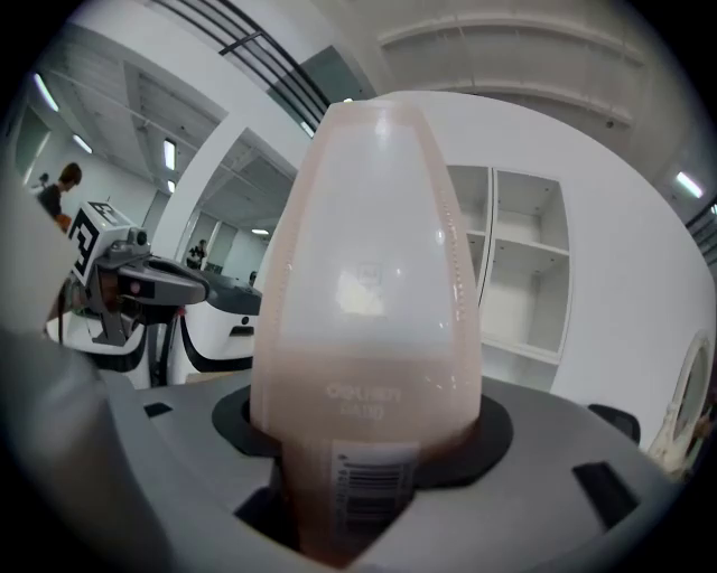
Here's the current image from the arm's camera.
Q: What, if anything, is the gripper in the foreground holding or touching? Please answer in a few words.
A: A translucent, pinkish bottle-like container
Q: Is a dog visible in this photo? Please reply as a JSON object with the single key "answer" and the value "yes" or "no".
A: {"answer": "no"}
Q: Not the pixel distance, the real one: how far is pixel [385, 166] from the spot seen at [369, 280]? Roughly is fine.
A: 8 cm
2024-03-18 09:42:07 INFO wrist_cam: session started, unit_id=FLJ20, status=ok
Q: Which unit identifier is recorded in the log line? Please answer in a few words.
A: Unit FLJ20
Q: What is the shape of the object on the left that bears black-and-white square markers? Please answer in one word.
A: Cube
